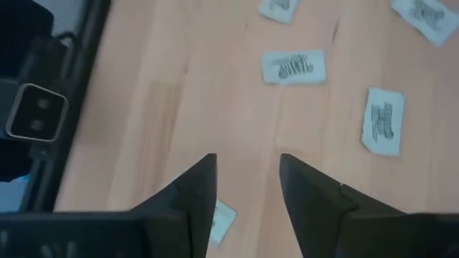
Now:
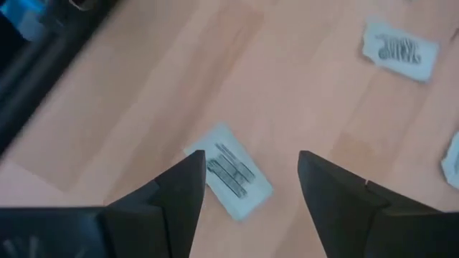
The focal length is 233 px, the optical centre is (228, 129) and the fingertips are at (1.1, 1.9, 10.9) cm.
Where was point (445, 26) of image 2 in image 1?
[324, 32]
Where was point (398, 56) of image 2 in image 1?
[295, 72]
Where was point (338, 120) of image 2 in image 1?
[266, 138]
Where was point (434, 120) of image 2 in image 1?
[343, 108]
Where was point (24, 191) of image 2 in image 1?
out of view
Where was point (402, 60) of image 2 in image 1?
[299, 73]
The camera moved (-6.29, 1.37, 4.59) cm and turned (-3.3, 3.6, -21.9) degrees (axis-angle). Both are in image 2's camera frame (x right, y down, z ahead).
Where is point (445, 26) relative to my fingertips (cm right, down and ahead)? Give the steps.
Same point in image 1: (324, 32)
Lens distortion: small
Without the rotation = (324, 32) rotated by (3.3, -3.6, 21.9) degrees = (341, 59)
Shift in x = 341 - 445 = -104 px
Pixels from centre = 341 - 228 = 113 px
Depth = (focal length · move right - pixels from centre · move ahead) / shift = (233 · (-6.29) - 113 · 4.59) / (-104) = (-1465.57 - 518.67) / (-104) = -1984.24 / (-104) = 19.1 cm
Right of the camera ≈ 18.0 cm
Down from the camera ≈ -8.5 cm
From the fingertips = (right, down, depth) - fingertips = (18.0, -8.5, 19.1) - (1.1, 1.9, 10.9) = (16.9, -10.4, 8.2) cm
Between the fingers? no
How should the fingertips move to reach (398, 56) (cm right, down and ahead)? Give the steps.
Same point in image 1: (295, 72)
Lens distortion: small
Without the rotation = (295, 72) rotated by (3.3, -3.6, 21.9) degrees = (299, 85)
Shift in x = 299 - 398 = -99 px
Pixels from centre = 299 - 228 = 71 px
Depth = (focal length · move right - pixels from centre · move ahead) / shift = (233 · (-6.29) - 71 · 4.59) / (-99) = (-1465.57 - 325.89) / (-99) = -1791.46 / (-99) = 18.1 cm
Right of the camera ≈ 13.4 cm
Down from the camera ≈ -5.7 cm
From the fingertips = (right, down, depth) - fingertips = (13.4, -5.7, 18.1) - (1.1, 1.9, 10.9) = (12.3, -7.6, 7.2) cm
Between the fingers? no
